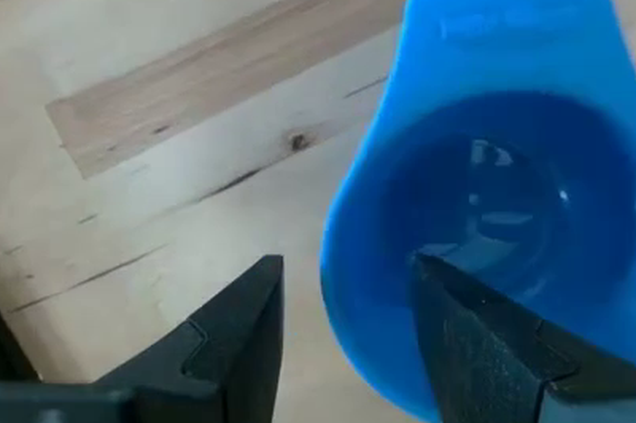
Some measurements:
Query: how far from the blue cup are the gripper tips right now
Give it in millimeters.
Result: 55 millimeters
